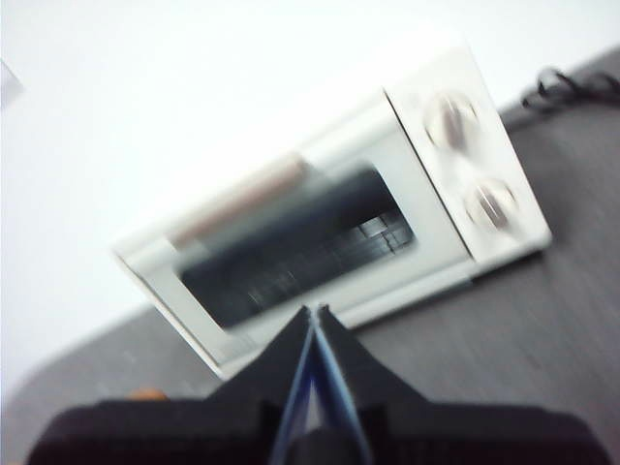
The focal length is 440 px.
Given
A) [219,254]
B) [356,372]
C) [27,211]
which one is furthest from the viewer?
[27,211]

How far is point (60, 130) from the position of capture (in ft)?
2.594

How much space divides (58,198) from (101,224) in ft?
0.296

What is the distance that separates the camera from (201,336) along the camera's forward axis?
0.458 metres

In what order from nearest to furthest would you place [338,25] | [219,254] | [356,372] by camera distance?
[356,372] < [219,254] < [338,25]

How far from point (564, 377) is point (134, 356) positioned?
65.4cm

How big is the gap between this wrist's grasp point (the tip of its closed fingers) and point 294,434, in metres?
0.032

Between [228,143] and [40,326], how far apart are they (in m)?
0.619

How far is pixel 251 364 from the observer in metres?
0.092

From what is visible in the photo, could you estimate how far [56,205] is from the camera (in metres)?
0.856

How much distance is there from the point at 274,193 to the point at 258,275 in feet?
0.322

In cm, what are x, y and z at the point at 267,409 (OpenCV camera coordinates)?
(-0.7, 2.5, 6.2)

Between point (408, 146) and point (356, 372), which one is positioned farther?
point (408, 146)

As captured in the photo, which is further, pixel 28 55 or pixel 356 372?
pixel 28 55

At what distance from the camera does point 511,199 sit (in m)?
0.355

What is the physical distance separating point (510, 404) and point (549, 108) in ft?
1.522

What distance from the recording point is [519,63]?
0.726m

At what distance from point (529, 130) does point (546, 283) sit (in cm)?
33.9

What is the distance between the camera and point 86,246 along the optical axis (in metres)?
0.891

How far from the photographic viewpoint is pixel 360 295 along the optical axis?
0.418 metres

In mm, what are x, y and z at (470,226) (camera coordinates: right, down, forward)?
(129, -4, 369)

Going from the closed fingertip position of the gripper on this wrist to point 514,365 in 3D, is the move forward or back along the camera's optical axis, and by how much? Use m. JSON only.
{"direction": "forward", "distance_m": 0.196}

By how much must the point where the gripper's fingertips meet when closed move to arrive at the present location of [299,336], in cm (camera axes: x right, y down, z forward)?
(-0.5, -0.4, -1.7)

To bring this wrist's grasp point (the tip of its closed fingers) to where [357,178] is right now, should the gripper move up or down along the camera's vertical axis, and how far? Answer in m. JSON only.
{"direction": "up", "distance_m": 0.074}

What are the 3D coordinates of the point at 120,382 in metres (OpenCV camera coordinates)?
(-0.304, 0.233, 0.677)

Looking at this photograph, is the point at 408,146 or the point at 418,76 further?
the point at 408,146

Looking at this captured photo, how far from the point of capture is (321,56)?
0.721m
